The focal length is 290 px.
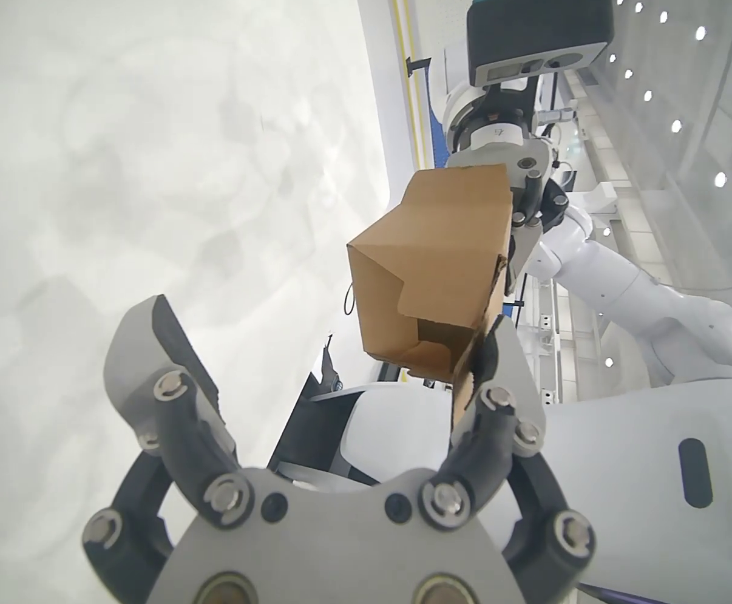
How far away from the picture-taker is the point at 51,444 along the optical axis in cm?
14.8

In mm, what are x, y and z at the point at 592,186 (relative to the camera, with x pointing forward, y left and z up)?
(5112, -3908, 1985)

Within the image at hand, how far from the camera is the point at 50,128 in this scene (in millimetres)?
135

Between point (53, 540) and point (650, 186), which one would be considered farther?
point (650, 186)

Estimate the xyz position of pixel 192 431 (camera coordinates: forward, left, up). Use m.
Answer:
(0.064, 0.041, -0.031)

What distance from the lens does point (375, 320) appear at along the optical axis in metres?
0.170

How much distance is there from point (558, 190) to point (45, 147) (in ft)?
1.033

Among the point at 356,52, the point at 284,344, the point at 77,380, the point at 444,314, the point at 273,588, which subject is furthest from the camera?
the point at 356,52

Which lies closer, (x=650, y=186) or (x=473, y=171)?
(x=473, y=171)

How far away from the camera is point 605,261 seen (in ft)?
1.522

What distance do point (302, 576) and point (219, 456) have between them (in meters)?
0.031

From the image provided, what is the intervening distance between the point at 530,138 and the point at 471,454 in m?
0.245

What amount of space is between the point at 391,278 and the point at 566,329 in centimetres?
556.8

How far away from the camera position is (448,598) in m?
0.046

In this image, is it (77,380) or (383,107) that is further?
(383,107)

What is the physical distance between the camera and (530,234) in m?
0.194

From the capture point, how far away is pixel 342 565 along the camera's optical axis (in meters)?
0.048

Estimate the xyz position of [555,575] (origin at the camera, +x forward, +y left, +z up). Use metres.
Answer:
(0.057, -0.040, -0.056)

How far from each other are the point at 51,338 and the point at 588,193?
6.578 m

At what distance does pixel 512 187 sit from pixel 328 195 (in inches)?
11.27

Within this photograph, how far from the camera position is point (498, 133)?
22.0 cm

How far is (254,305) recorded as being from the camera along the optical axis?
30.7 centimetres

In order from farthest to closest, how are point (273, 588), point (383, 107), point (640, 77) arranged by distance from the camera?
1. point (640, 77)
2. point (383, 107)
3. point (273, 588)
